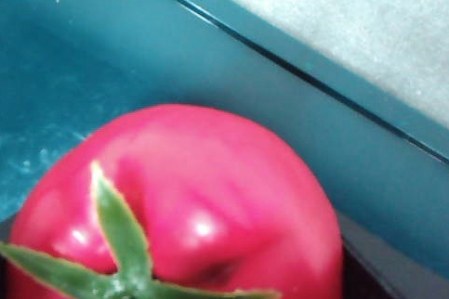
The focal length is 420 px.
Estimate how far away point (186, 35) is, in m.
0.153
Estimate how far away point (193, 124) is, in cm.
9.3
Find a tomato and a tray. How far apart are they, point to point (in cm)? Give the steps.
Tomato: pixel (231, 210), depth: about 8.0 cm
Tray: pixel (51, 27), depth: about 15.3 cm
Offset across the image: about 7.4 cm
Depth offset = 15.3 - 8.0 = 7.3 cm
Distance = sqrt(offset across the image^2 + depth offset^2) = sqrt(7.4^2 + 7.3^2) = 10.4 cm
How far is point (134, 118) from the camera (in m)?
0.097
